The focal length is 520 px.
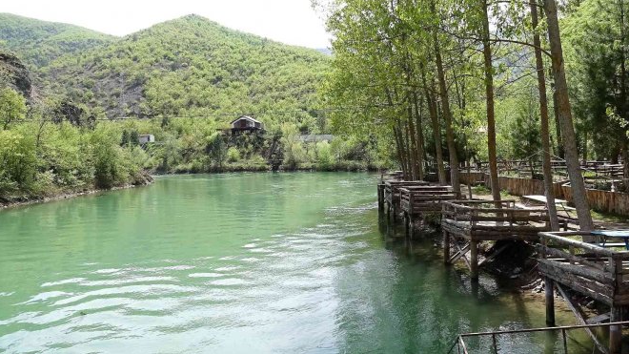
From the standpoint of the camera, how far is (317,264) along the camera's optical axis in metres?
19.5

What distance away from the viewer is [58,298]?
16.0m

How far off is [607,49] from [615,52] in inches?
10.6

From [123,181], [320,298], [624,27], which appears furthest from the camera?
[123,181]

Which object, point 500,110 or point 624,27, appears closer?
point 624,27

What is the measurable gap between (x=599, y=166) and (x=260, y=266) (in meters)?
18.8

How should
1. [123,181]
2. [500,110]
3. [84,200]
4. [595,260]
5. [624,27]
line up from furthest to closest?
[123,181]
[84,200]
[500,110]
[624,27]
[595,260]

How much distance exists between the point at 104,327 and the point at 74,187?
52409 millimetres

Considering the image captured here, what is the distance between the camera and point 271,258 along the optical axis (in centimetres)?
2113

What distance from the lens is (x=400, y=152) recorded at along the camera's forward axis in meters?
39.2

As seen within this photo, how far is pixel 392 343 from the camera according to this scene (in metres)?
11.5

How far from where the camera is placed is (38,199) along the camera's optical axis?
170ft

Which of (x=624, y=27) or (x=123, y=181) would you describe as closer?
(x=624, y=27)

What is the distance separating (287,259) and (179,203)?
2820 centimetres

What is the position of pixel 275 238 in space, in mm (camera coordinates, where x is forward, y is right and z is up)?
(26103, -1953, -3091)

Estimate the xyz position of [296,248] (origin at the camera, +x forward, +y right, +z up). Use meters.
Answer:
(22.87, -0.78, -3.17)

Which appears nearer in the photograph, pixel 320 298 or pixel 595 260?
pixel 595 260

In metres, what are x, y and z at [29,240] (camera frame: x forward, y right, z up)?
(27.49, -15.21, -3.40)

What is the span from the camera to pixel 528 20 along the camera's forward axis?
12491 mm

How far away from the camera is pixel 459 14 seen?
1233 cm

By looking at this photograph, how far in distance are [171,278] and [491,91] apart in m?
12.6

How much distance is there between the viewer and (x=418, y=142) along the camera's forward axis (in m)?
29.1

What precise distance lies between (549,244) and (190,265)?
1292 centimetres
